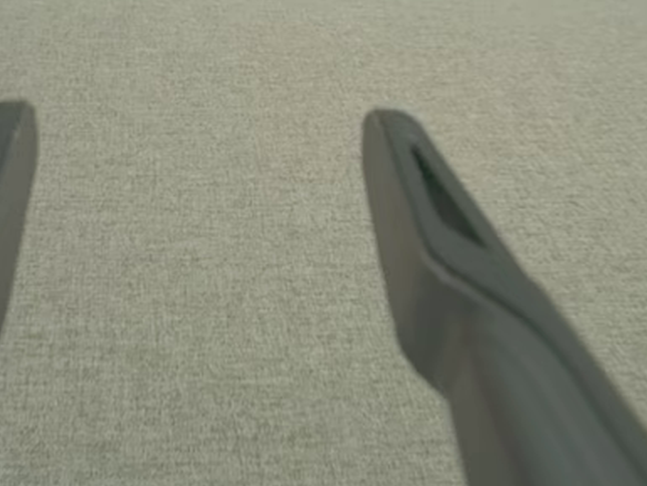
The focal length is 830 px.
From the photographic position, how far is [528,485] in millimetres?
76

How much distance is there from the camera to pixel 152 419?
0.23 m

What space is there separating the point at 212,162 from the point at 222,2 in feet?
0.52

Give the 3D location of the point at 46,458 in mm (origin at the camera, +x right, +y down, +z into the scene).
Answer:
(-71, 56, 214)

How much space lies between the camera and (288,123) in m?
0.34

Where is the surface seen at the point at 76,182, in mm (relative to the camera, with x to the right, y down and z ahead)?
(-89, -21, 288)

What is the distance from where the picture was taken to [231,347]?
0.818 ft

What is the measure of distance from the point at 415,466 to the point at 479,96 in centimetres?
19.0

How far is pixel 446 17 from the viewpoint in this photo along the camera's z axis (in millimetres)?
438

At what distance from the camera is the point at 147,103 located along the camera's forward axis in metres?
0.33

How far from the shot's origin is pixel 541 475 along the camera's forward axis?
75 millimetres

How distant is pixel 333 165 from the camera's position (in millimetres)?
319

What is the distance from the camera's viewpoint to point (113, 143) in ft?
1.01

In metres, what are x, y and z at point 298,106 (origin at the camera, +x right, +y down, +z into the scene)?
(-0.010, -0.057, 0.347)

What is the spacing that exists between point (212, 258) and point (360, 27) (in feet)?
0.63
